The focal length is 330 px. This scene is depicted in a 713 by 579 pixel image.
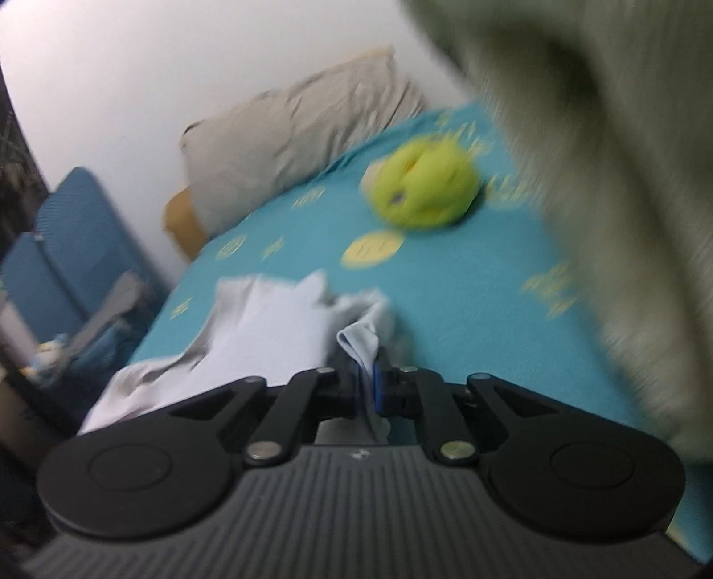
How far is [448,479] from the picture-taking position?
0.157 ft

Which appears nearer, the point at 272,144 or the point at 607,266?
the point at 607,266

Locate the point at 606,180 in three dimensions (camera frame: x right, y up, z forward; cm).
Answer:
(9.3, 3.7, 9.7)

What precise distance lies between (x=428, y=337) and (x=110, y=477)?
0.729 ft

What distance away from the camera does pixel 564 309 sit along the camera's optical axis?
0.671 feet

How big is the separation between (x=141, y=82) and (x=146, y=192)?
1.290ft

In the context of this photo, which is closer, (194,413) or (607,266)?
(194,413)

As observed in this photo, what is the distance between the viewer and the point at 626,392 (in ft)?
0.43

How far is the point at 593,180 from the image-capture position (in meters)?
0.10

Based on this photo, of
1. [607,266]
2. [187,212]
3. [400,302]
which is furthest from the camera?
[187,212]

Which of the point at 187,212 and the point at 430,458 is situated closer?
the point at 430,458

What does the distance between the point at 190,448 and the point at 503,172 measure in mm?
454

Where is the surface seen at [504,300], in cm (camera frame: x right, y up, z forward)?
(11.0, -1.9, 23.9)

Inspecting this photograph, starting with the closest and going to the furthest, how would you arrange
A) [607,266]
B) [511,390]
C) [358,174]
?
[511,390], [607,266], [358,174]

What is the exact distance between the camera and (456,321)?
0.24 meters

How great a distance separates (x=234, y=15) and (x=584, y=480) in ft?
4.00

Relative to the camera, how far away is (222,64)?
825 millimetres

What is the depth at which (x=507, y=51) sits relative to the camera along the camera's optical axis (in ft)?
0.34

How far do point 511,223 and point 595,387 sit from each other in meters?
0.21

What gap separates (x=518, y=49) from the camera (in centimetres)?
9.6

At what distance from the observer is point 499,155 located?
457mm

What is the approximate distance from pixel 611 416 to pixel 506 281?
0.484 ft

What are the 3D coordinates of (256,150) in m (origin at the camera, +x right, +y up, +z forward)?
(-0.275, 0.328, 0.786)
